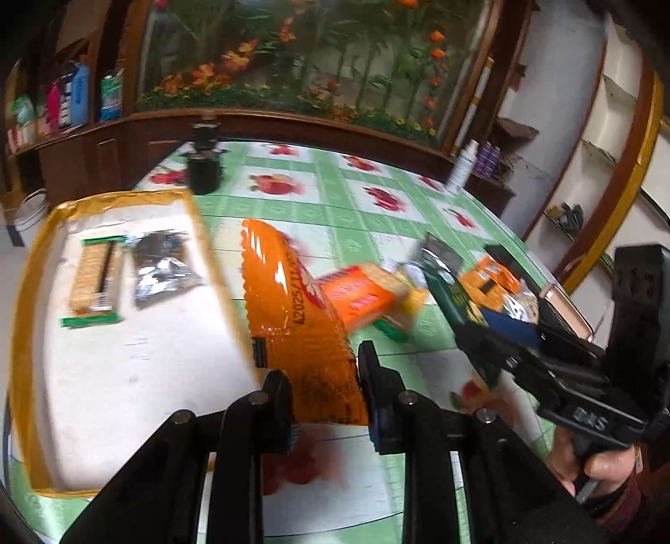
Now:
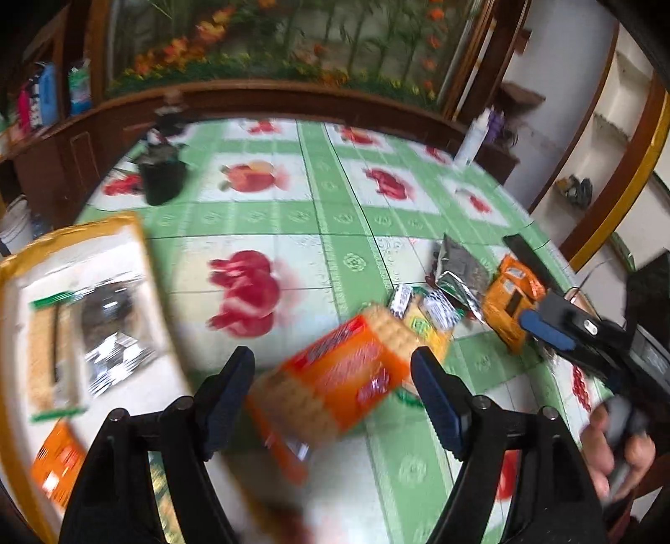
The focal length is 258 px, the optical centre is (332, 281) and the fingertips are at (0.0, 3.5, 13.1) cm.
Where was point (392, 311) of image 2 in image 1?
[381, 268]
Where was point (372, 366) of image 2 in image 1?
[364, 291]
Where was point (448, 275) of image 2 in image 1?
[427, 254]
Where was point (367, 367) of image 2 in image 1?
[360, 291]
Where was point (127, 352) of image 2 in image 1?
[179, 272]
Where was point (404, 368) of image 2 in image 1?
[389, 296]
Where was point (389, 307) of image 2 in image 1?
[379, 266]
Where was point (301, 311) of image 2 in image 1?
[312, 269]
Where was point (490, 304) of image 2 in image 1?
[464, 282]
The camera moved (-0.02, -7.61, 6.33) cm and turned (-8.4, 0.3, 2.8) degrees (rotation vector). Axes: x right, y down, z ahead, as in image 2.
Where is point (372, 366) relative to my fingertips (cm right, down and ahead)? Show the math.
Same point in image 1: (364, 291)
Lens distortion: small
Corrected for the turn = (364, 291) rotated by (8.4, -0.3, -2.8) degrees = (362, 252)
Parallax in y = 252 - 366 = -114 px
Pixels from centre = 252 - 281 = -29 px
Depth = (focal length * move down - pixels from centre * move ahead) / parallax = (258 * (-7.61) - (-29) * 6.33) / (-114) = (-1963.38 - (-183.57)) / (-114) = -1779.81 / (-114) = 15.6 cm
Right of the camera ~ 2.5 cm
Down from the camera ~ 5.4 cm
Offset = (right, down, depth) - fingertips = (2.5, 5.4, 15.6) - (0.0, 3.5, 13.1) = (2.5, 1.9, 2.5) cm
If I closed now, would that point be between the fingertips? no
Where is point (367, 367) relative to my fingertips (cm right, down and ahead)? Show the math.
Same point in image 1: (360, 291)
Lens distortion: small
Corrected for the turn = (360, 291) rotated by (8.4, -0.3, -2.8) degrees = (358, 252)
Parallax in y = 252 - 367 = -115 px
Pixels from centre = 252 - 281 = -29 px
Depth = (focal length * move down - pixels from centre * move ahead) / parallax = (258 * (-7.61) - (-29) * 6.33) / (-115) = (-1963.38 - (-183.57)) / (-115) = -1779.81 / (-115) = 15.5 cm
Right of the camera ~ 2.2 cm
Down from the camera ~ 5.4 cm
Offset = (right, down, depth) - fingertips = (2.2, 5.4, 15.5) - (0.0, 3.5, 13.1) = (2.2, 1.9, 2.4) cm
If I closed now, would that point be between the fingertips? no
